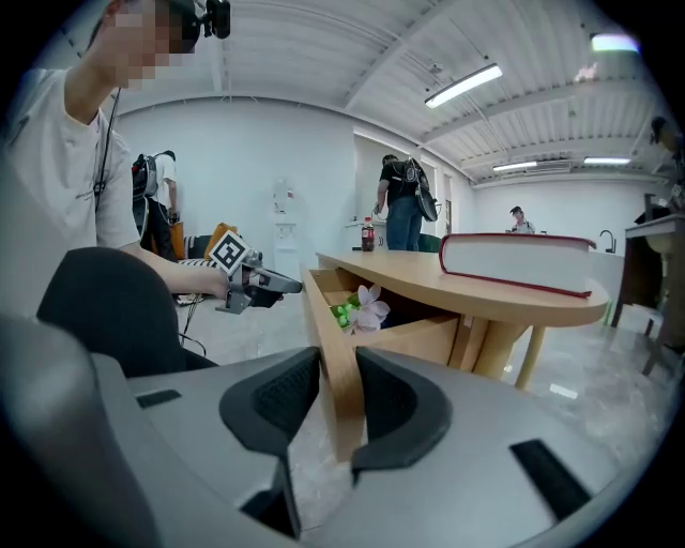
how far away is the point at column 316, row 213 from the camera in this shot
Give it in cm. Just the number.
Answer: 227.9
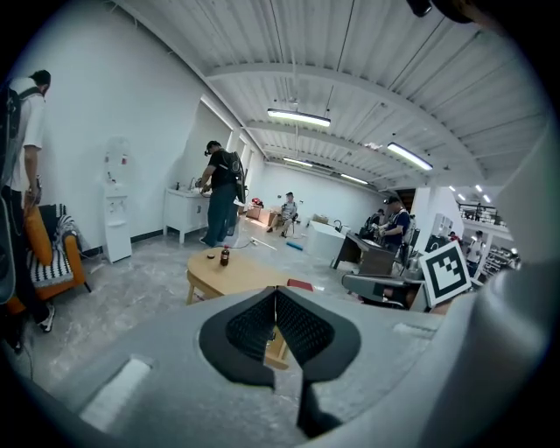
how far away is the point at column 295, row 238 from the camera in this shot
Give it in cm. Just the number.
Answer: 384.3
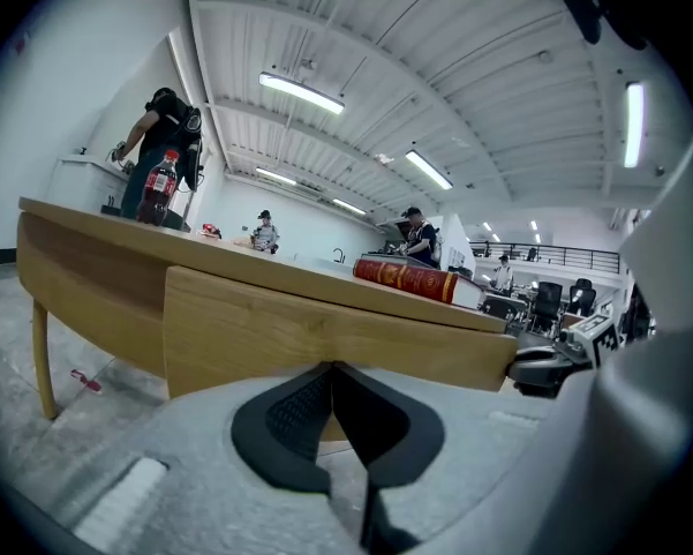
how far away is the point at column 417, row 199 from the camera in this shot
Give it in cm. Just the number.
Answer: 431.1
